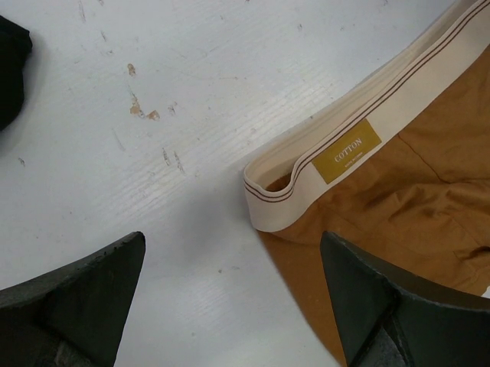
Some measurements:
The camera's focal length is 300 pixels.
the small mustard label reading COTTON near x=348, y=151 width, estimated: 2.3 cm.
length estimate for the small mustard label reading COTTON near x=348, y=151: 5.7 cm.
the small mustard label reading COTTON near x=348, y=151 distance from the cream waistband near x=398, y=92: 6.6 cm.
